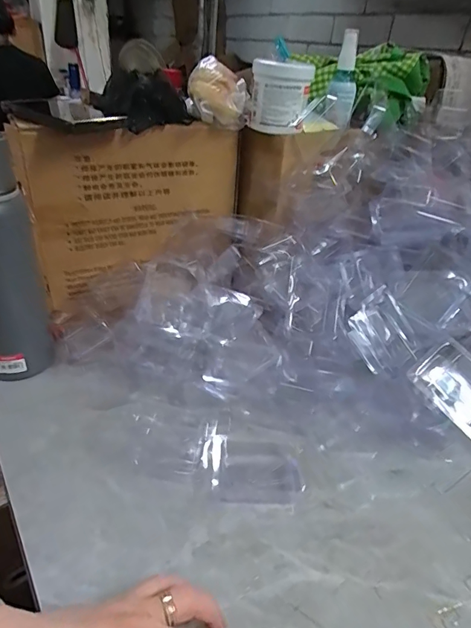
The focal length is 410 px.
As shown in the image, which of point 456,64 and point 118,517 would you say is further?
point 456,64

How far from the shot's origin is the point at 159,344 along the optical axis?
50.2cm

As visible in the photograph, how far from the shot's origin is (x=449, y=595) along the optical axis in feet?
1.083

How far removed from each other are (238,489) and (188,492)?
0.048m

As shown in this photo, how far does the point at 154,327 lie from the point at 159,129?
9.65 inches

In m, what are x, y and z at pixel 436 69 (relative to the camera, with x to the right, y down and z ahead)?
(0.309, -0.375, 0.626)

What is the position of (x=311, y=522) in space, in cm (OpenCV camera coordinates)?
(7.0, 19.2, 37.5)

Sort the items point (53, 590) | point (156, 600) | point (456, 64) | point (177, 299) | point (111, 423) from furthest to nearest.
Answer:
point (456, 64) → point (177, 299) → point (111, 423) → point (53, 590) → point (156, 600)

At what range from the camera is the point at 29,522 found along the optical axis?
0.352 meters

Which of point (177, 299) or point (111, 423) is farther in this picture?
point (177, 299)

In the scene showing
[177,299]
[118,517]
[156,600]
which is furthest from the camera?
[177,299]

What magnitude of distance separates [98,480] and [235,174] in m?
0.434

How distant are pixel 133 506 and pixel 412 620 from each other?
0.801 feet

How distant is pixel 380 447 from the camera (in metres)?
0.449

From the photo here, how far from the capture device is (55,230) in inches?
20.52

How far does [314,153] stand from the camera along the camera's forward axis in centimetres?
56.9

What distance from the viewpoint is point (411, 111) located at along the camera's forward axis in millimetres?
612

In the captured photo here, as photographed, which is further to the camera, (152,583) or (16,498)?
(16,498)

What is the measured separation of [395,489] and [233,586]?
189 millimetres

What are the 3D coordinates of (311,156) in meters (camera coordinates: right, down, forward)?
(0.106, -0.218, 0.566)

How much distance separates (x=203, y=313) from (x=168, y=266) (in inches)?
3.05

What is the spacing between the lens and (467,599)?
328 millimetres

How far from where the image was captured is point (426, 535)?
1.217 feet
